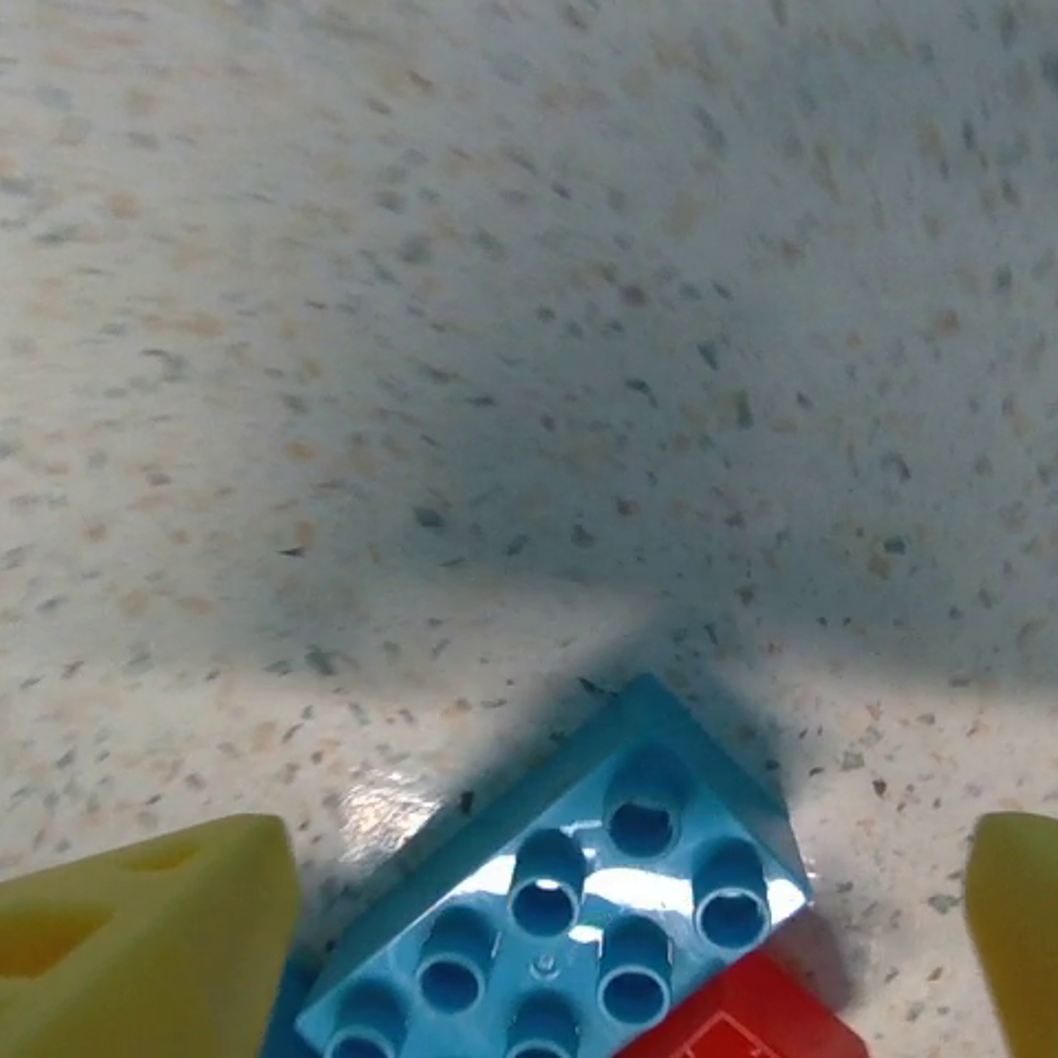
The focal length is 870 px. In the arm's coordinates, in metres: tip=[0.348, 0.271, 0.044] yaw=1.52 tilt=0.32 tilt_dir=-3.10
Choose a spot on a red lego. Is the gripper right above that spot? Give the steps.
Red lego: at (752, 1012)
Spot straight below the gripper: (631, 815)
Error right in the image ≈ 0.015 m
Error up in the image ≈ -0.027 m
Image right, in the arm's axes = (cos(yaw), sin(yaw)) = (cos(1.52), sin(1.52)) = (0.051, 0.999)
Image up, in the arm's axes = (-sin(yaw), cos(yaw)) = (-0.999, 0.051)
Move = error right × image right + error up × image up = 0.015 × (0.051, 0.999) + (-0.027) × (-0.999, 0.051) = (0.028, 0.014) m
New position = tip + move = (0.348, 0.271) + (0.028, 0.014) = (0.376, 0.285) m
Length of the move = √(0.028² + 0.014²) = 0.031 m
Lined up (within 0.02 m)? 0.031 ≥ 0.02, so no
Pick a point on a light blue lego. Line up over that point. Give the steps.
Light blue lego: at (635, 865)
Spot straight below the gripper: (631, 815)
Error right in the image ≈ 0.001 m
Error up in the image ≈ -0.007 m
Image right, in the arm's axes = (cos(yaw), sin(yaw)) = (cos(1.52), sin(1.52)) = (0.051, 0.999)
Image up, in the arm's axes = (-sin(yaw), cos(yaw)) = (-0.999, 0.051)
Move = error right × image right + error up × image up = 0.001 × (0.051, 0.999) + (-0.007) × (-0.999, 0.051) = (0.007, 0.001) m
New position = tip + move = (0.348, 0.271) + (0.007, 0.001) = (0.355, 0.272) m
Length of the move = √(0.007² + 0.001²) = 0.007 m
Lined up before the move (within 0.02 m)? 0.007 < 0.02, so yes
